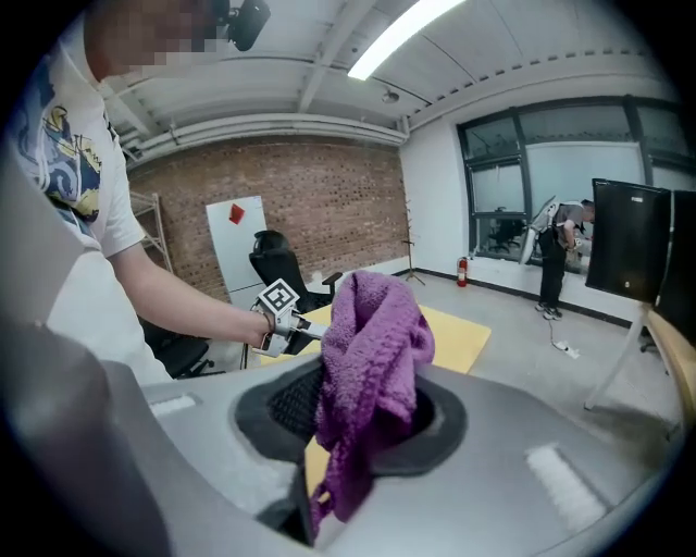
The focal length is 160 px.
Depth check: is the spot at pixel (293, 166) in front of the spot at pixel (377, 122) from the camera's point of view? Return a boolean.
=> true
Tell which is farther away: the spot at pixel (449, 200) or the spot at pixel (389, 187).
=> spot at pixel (389, 187)
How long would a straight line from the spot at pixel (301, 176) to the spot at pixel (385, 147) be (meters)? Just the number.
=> 1.65
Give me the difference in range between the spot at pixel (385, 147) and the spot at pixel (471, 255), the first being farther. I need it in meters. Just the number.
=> 0.34
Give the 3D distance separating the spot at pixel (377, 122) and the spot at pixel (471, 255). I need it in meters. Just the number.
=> 2.64
